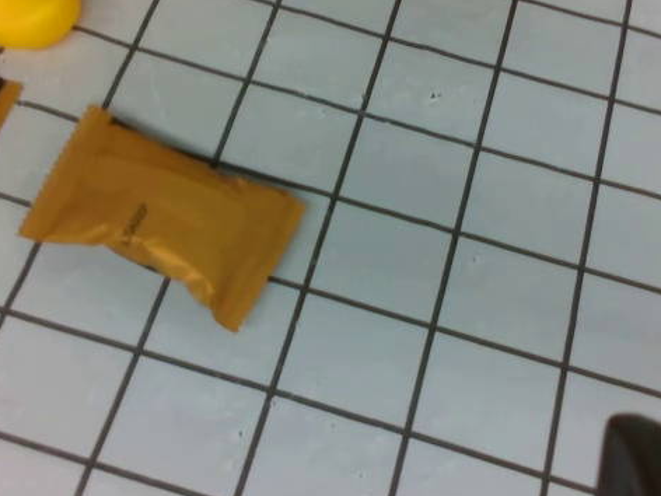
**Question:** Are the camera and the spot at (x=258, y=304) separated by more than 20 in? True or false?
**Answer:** False

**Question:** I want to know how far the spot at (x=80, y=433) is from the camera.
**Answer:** Depth: 28.1 cm.

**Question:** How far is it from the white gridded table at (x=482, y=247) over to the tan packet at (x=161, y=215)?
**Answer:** About 12.0 cm.

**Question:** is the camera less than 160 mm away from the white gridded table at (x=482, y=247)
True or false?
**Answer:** False

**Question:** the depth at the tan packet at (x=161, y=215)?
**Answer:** Roughly 29.1 cm.

